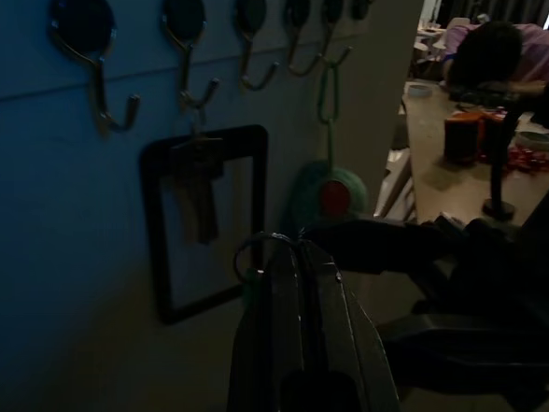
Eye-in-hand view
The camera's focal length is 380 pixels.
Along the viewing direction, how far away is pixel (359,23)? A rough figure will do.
Depth: 27 centimeters.
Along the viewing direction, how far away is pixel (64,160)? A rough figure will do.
Depth: 13 centimeters.
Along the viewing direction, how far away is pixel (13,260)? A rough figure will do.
Depth: 13 centimeters.
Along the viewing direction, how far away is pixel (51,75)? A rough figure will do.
Depth: 11 centimeters.
